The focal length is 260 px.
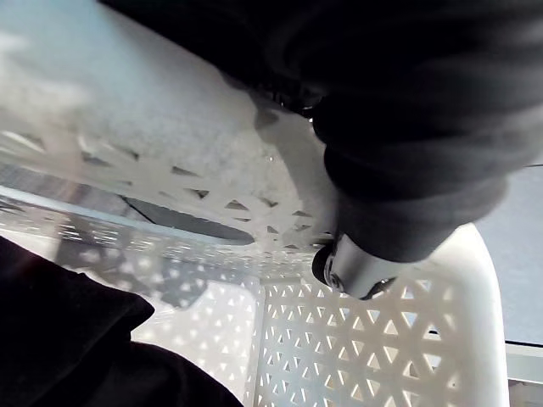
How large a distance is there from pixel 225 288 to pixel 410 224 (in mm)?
216

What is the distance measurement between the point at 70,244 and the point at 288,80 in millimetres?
220

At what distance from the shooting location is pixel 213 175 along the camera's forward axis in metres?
0.071

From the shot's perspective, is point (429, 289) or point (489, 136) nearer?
point (489, 136)

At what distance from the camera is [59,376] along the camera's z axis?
11.2 centimetres

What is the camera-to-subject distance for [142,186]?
0.078 m

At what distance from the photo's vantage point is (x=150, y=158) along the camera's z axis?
65 millimetres

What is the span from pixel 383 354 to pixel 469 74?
0.140m

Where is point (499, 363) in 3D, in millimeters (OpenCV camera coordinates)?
(83, 57, 94)

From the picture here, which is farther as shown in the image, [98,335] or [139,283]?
[139,283]

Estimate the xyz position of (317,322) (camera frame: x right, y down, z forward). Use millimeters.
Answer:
(30, 85, 193)

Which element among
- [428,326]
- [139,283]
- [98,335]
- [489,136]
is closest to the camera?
[489,136]

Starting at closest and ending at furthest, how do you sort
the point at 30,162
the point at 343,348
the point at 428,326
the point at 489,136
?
the point at 489,136 < the point at 30,162 < the point at 428,326 < the point at 343,348

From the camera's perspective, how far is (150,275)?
22.7 centimetres

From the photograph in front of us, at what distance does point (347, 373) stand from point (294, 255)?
0.272 feet

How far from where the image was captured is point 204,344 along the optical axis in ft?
0.764

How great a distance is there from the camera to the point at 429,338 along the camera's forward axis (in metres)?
0.110

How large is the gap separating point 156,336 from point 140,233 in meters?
0.124

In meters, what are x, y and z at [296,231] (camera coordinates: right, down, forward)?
(0.007, 0.008, 0.104)

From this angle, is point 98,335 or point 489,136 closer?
point 489,136

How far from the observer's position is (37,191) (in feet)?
0.344

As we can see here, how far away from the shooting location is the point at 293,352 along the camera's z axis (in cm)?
21.8

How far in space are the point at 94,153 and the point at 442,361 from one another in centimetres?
14.2
